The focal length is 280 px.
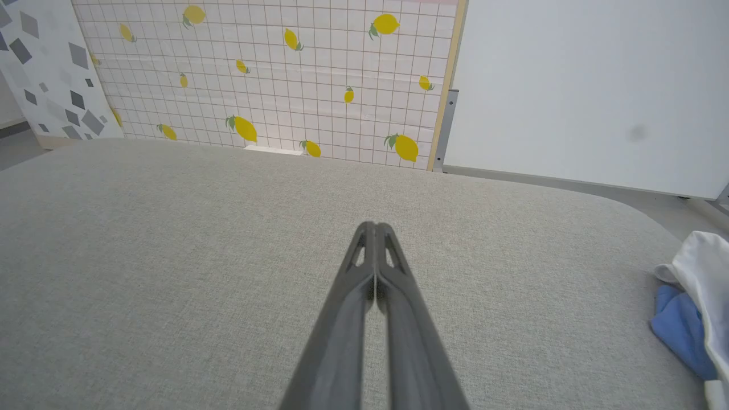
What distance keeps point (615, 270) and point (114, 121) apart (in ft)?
5.220

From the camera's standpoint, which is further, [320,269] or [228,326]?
[320,269]

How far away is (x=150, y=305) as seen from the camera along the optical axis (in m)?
0.223

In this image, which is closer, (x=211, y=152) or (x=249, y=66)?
(x=211, y=152)

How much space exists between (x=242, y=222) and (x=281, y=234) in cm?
4.8

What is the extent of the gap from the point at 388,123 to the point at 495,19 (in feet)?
1.457

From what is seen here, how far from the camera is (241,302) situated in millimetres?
227

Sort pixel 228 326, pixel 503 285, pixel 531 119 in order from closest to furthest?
pixel 228 326 < pixel 503 285 < pixel 531 119

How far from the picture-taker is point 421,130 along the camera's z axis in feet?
3.021

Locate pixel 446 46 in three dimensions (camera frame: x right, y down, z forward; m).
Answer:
(0.232, -0.447, 0.782)

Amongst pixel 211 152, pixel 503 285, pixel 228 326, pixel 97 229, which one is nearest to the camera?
pixel 228 326

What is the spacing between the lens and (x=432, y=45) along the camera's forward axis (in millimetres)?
787

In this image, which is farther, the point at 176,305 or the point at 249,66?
the point at 249,66

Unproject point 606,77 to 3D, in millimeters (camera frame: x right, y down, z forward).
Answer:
(772, -409, 861)

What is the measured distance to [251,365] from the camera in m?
0.191

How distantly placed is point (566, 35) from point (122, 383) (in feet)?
3.904

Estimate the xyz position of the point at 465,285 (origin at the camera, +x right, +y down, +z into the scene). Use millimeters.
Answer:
(91, 73, 252)

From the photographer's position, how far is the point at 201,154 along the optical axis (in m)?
0.468

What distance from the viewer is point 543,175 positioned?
1.071 meters

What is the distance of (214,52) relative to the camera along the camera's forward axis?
89.9 centimetres

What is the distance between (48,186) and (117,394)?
369 millimetres

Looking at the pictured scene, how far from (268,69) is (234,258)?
0.826 m

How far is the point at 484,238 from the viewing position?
30.9cm
